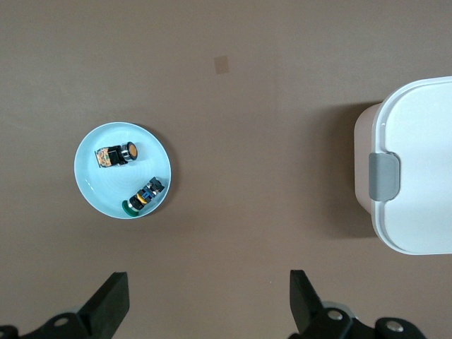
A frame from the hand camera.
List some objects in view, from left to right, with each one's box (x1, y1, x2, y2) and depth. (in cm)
light blue plate: [74, 122, 171, 219], 53.8 cm
white lidded storage box: [355, 76, 452, 255], 34.7 cm

